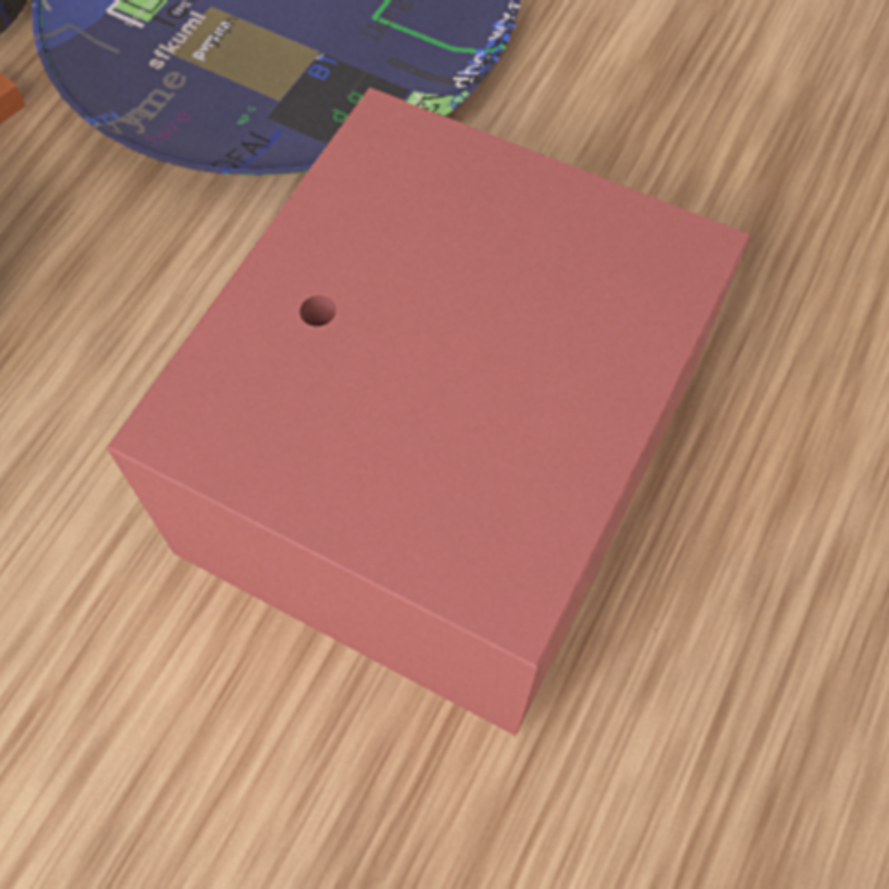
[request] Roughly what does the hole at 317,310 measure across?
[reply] 0.3 inches
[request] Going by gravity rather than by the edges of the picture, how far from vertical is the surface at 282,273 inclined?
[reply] 90 deg
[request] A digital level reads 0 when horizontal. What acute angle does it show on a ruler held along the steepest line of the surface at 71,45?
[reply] 23 deg
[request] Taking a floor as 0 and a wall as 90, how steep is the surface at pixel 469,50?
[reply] 21 deg
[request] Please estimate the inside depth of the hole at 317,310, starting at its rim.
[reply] 0.5 inches
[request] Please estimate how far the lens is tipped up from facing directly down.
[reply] 26 deg
